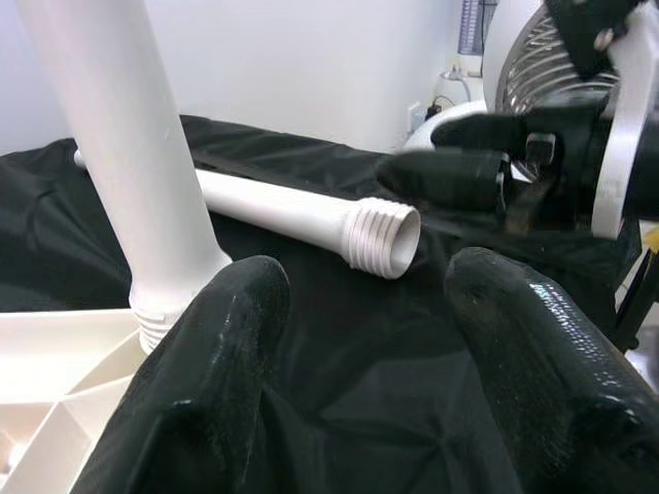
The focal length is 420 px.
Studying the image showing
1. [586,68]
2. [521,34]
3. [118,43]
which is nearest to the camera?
[118,43]

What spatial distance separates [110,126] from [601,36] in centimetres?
17.8

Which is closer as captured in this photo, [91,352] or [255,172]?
[91,352]

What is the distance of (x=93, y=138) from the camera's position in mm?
145

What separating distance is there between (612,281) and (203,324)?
280 millimetres

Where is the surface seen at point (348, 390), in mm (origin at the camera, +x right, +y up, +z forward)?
(7, -71, 204)

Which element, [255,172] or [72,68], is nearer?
[72,68]

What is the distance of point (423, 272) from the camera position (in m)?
0.269

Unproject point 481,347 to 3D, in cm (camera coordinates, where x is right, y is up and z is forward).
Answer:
(3.0, -2.1, 8.5)

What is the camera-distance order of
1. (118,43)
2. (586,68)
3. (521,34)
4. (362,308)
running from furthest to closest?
(521,34) > (362,308) > (586,68) > (118,43)

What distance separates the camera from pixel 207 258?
0.583ft

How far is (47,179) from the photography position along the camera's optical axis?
385mm

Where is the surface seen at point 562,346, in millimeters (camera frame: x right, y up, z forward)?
(33, -15, 61)

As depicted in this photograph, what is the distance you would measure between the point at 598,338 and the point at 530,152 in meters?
0.139

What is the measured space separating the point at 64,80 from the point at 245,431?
131mm

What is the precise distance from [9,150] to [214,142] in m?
0.208

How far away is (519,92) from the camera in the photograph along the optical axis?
36.9 cm

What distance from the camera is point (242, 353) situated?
2.62 inches

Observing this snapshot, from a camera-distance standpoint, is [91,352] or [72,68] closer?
[72,68]

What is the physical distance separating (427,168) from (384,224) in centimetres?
6.9

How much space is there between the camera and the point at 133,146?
0.144m

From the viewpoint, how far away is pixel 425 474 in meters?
0.169

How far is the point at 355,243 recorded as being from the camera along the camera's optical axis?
257mm
